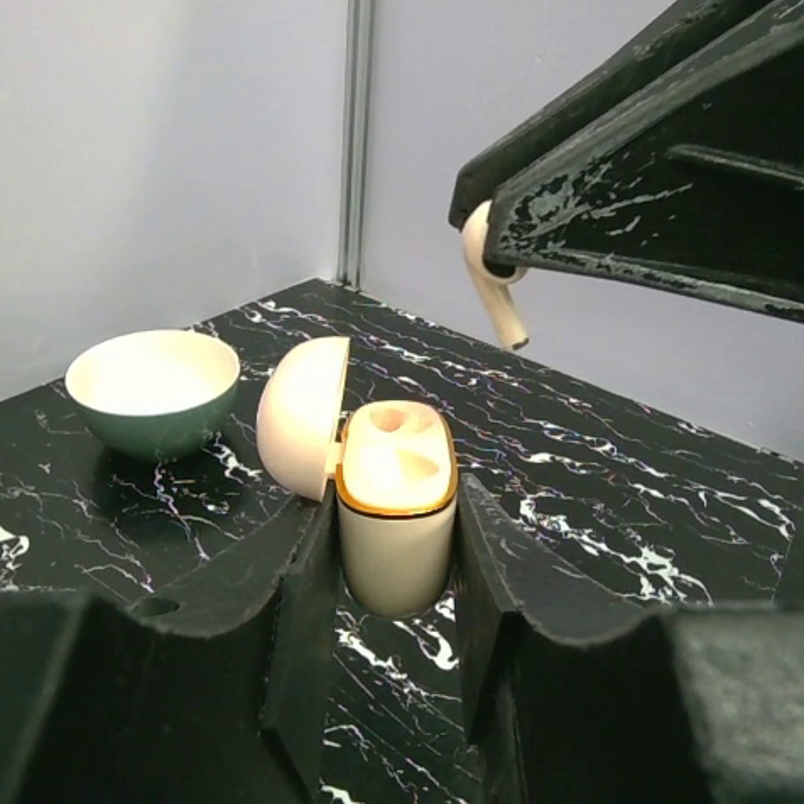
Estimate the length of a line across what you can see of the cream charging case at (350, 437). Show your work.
Real size ≈ 5.2 cm
Endpoints: (291, 350), (446, 577)
Apparent size = √((446 - 291)² + (577 - 350)²) = 275 px
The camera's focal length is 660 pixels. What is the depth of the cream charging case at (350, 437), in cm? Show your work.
Distance from the camera = focal length × real size / apparent size = 660 × 5.2 / 275 = 12.5 cm
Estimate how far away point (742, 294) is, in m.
0.13
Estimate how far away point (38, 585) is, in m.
0.48
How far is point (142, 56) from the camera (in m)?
0.66
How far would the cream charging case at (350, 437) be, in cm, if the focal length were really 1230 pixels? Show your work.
Distance from the camera = focal length × real size / apparent size = 1230 × 5.2 / 275 = 23.3 cm
